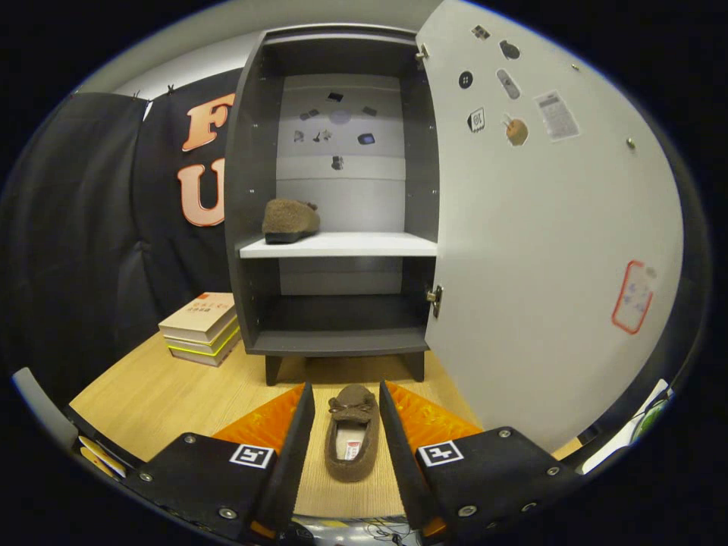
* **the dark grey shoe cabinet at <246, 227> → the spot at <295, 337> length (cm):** 23.5
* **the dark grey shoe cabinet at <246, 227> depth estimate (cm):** 37.4
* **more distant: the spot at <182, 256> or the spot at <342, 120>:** spot at <182, 256>
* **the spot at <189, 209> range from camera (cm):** 72.5
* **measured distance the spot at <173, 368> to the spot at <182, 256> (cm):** 56.3
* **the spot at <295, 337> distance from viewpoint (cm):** 41.0
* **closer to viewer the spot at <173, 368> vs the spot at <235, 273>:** spot at <235, 273>
